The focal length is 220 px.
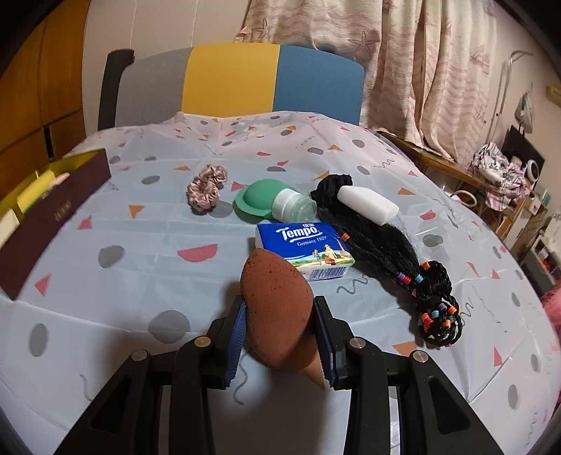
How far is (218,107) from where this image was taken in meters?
0.711

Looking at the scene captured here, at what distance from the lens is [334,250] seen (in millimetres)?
175

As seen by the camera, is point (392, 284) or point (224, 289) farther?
point (392, 284)

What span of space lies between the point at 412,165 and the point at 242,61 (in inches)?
29.29

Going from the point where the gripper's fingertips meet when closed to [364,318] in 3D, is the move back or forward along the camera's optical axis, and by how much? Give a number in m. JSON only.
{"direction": "forward", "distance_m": 0.027}

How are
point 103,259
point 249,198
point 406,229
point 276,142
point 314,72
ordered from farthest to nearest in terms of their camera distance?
point 314,72
point 276,142
point 406,229
point 249,198
point 103,259

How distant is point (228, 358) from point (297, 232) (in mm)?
129

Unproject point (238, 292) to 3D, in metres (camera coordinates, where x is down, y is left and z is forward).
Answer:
(0.037, 0.031, 0.161)

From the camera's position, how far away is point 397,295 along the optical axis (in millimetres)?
177

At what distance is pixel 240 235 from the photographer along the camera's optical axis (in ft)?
0.690

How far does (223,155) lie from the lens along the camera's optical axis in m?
0.449

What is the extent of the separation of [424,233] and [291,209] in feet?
0.655

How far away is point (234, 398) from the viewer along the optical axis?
10.1 centimetres

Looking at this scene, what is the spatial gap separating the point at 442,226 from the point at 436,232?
2.9cm

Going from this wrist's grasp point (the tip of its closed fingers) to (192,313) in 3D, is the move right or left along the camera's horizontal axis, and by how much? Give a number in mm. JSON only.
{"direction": "left", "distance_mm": 63}

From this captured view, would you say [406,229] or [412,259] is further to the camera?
[406,229]

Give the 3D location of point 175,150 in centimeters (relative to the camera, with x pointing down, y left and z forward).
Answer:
(-21.7, 23.9, 42.2)

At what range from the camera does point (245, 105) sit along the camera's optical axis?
0.716 m

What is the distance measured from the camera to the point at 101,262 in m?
0.151

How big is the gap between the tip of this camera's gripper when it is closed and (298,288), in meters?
0.023

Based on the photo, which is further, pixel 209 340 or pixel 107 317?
pixel 107 317

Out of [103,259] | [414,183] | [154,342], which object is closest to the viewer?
[154,342]

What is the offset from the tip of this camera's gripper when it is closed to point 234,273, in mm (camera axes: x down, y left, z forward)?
(-12, 38, 45)

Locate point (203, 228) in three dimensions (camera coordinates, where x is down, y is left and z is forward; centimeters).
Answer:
(-1.7, 7.7, 21.1)

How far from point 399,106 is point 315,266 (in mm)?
1036

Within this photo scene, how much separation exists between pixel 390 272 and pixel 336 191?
10.5cm

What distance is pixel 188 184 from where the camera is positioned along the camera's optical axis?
0.885ft
